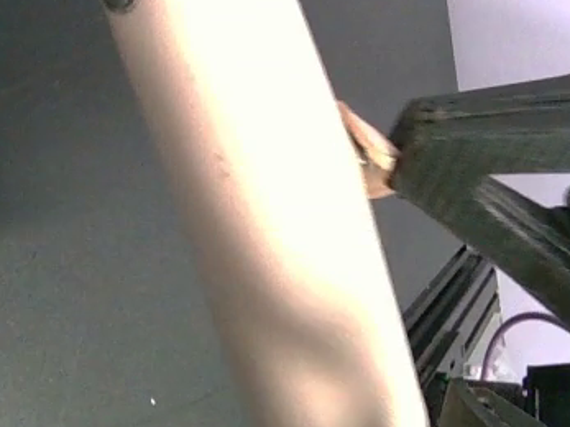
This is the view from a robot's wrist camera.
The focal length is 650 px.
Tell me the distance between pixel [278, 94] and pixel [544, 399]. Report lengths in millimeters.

about 425 millimeters

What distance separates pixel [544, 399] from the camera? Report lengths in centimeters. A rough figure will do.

about 45 centimeters

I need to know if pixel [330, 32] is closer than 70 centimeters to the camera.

yes

